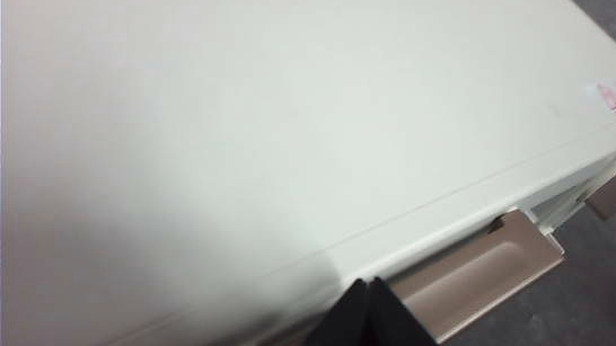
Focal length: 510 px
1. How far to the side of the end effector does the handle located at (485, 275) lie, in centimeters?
Right: 4.1 cm.
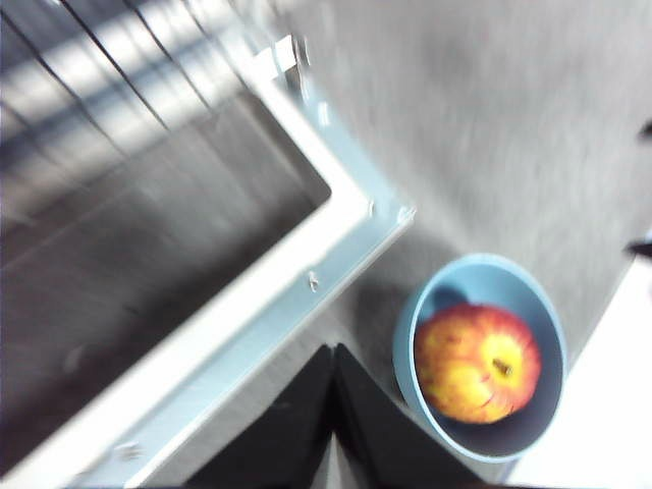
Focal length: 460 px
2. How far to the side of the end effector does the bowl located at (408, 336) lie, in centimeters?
Right: 4.2 cm.
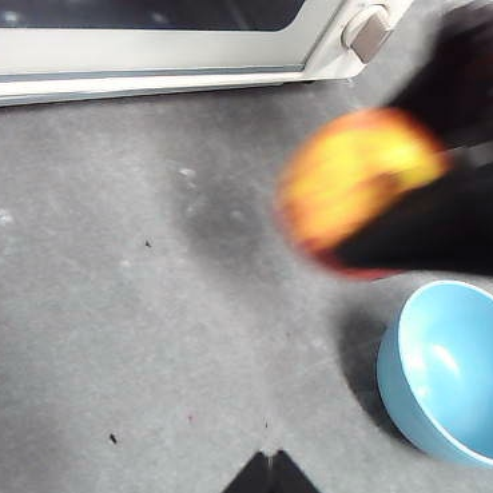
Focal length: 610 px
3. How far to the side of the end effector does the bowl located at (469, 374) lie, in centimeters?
Right: 13.7 cm.
